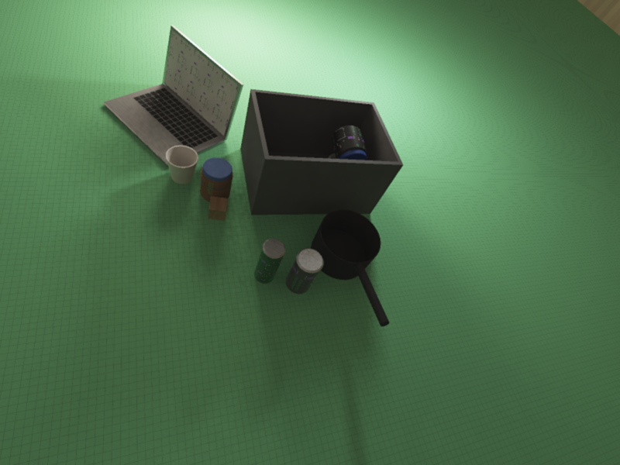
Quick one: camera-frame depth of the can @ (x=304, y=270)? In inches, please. 32.7 in
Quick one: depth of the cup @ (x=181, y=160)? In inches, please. 40.2 in
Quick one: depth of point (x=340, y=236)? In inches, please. 41.9 in
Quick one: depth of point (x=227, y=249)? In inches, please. 37.1 in
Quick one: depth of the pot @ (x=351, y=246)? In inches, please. 41.5 in
